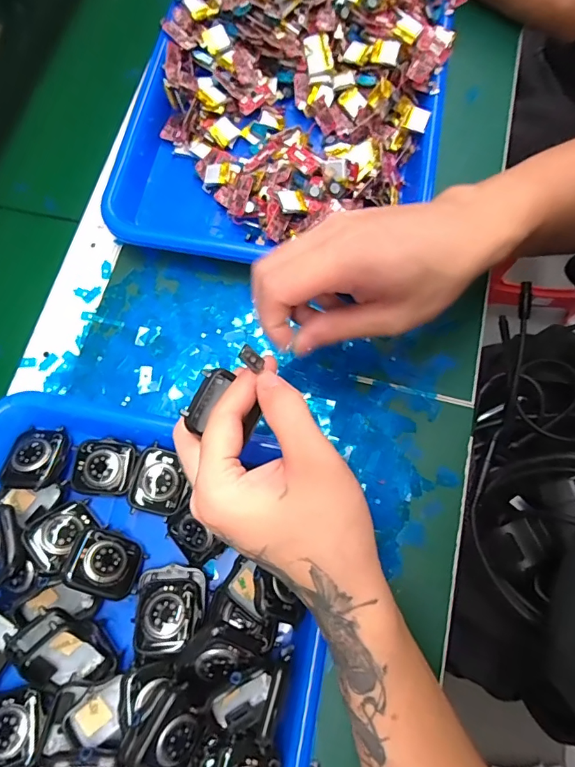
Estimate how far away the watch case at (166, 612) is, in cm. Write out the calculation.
Opposite edges: (170, 564), (170, 655)
Physical span ≈ 5.6 cm
Span in pixels = 655 - 564 = 91 px
Focal length ≈ 460 px
Depth = focal length × physical span / span in pixels = 460 × 5.6 / 91 = 28.3 cm
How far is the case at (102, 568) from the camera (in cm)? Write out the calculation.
Opposite edges: (71, 550), (136, 579)
Physical span ≈ 4.5 cm
Span in pixels = √((136 - 71)² + (579 - 550)²) = 71 px
Depth = focal length × physical span / span in pixels = 460 × 4.5 / 71 = 29.2 cm
